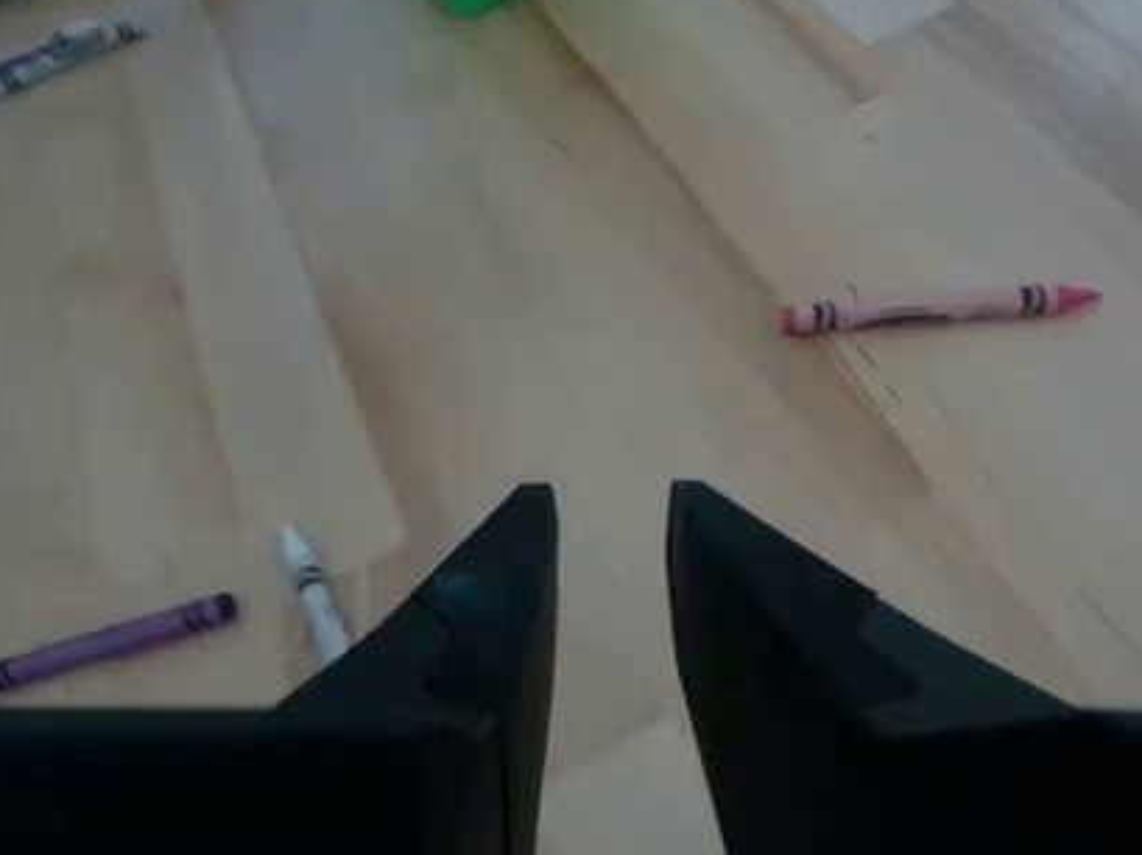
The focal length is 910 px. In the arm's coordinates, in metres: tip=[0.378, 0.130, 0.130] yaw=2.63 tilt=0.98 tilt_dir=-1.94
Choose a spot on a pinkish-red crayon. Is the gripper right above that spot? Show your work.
Pinkish-red crayon: at (942, 303)
Where the gripper would land: (693, 752)
Gap right in the picture ≈ 0.089 m
Gap up in the picture ≈ 0.124 m
Picture right, in the arm's axes = (cos(yaw), sin(yaw)) = (cos(2.63), sin(2.63)) = (-0.872, 0.490)
Picture up, in the arm's axes = (-sin(yaw), cos(yaw)) = (-0.490, -0.872)
Move = gap right * picture right + gap up * picture up = 0.089 * (-0.872, 0.490) + 0.124 * (-0.490, -0.872) = (-0.138, -0.065) m
Target = tip + move = (0.378, 0.130) + (-0.138, -0.065) = (0.240, 0.065) m
Length of the move = sqrt((-0.138)^2 + (-0.065)^2) = 0.153 m
Lined up (within 0.02 m)? 0.153 >= 0.02, so no
